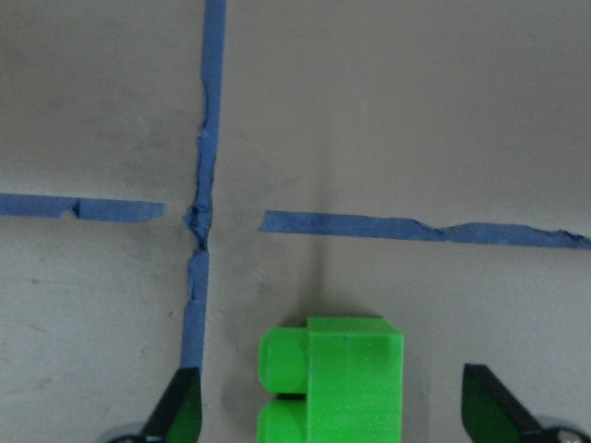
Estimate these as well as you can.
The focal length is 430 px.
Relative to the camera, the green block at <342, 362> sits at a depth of seventeen centimetres.
